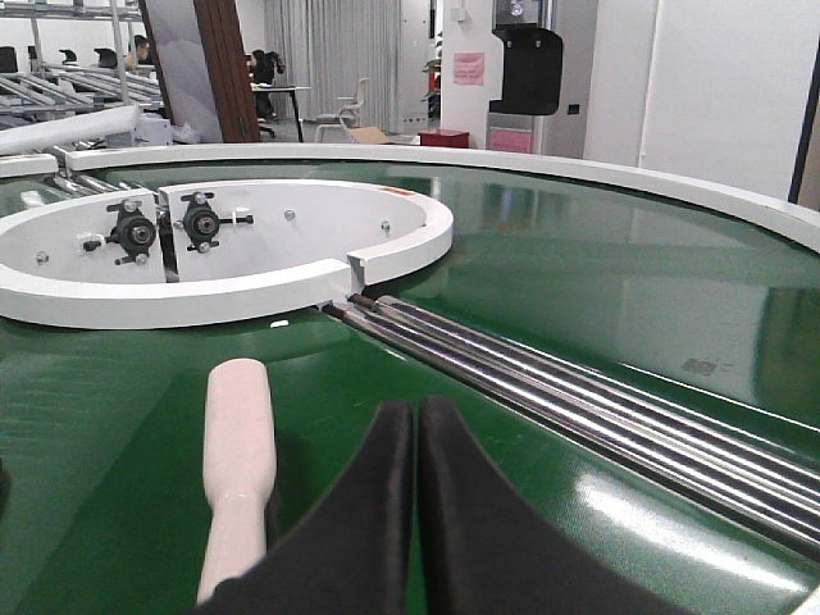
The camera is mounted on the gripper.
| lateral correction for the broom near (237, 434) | left |
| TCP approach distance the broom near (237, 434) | 19.9 centimeters |
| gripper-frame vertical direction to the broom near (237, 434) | down |
